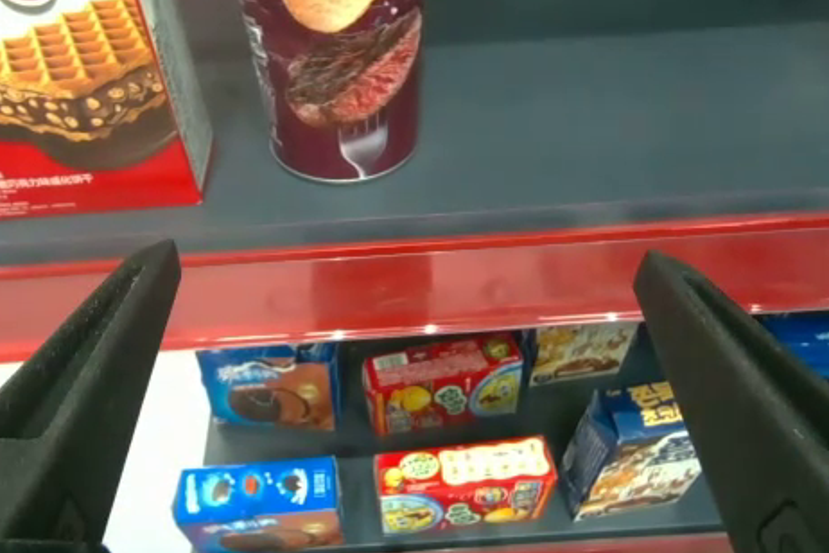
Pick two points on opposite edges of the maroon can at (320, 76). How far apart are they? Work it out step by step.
Real span ≈ 5.8 cm
Edge pixels: (257, 76), (418, 76)
Span in the image = 418 - 257 = 161 px
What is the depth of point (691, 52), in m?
0.288
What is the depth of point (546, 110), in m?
0.261
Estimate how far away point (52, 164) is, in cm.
20.2
